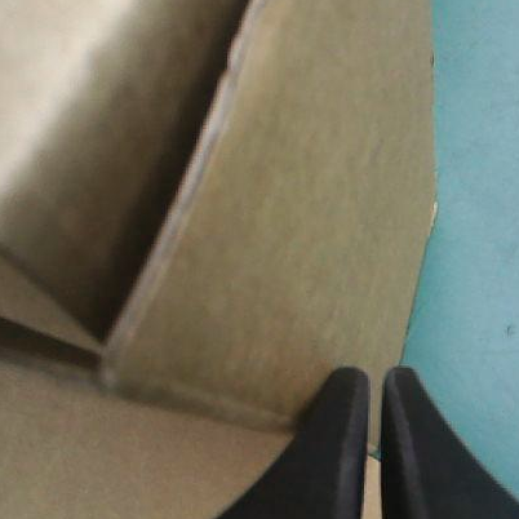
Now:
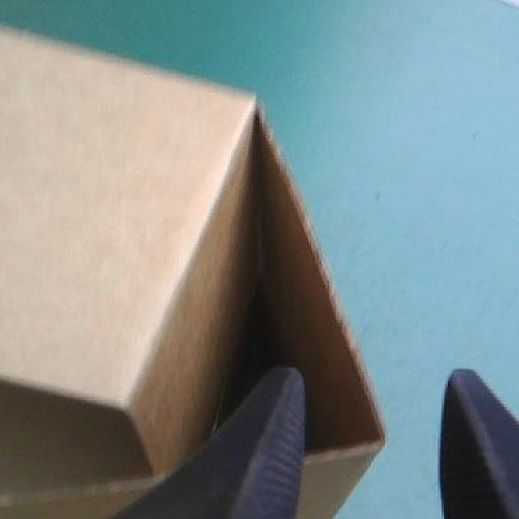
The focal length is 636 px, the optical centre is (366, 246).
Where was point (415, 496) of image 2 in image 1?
out of view
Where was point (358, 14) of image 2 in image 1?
out of view
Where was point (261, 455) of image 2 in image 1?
on the gripper
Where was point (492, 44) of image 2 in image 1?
out of view
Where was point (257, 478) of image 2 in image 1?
on the gripper
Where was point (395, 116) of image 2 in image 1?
out of view
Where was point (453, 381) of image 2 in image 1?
on the gripper
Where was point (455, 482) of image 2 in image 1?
on the gripper
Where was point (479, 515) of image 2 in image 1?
on the gripper
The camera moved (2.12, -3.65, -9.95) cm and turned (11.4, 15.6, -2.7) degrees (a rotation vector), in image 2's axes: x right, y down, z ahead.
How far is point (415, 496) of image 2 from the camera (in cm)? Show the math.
In image 1: out of view, so can't triangulate
Depth ≈ 33.1 cm
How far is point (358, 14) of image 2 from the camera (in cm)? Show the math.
In image 1: out of view, so can't triangulate
Depth ≈ 48.4 cm
